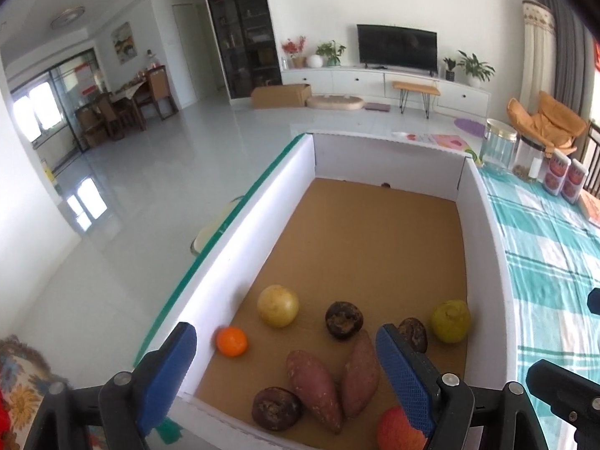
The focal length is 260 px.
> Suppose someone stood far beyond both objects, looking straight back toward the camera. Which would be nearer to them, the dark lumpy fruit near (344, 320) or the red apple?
the dark lumpy fruit
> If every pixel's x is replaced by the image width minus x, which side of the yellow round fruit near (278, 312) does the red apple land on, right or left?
left
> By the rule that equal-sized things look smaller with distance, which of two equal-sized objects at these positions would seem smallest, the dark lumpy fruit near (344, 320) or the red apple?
the dark lumpy fruit
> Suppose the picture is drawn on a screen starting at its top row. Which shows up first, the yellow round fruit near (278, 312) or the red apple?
the yellow round fruit
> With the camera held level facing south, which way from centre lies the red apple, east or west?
west
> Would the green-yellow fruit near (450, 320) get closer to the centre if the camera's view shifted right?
yes
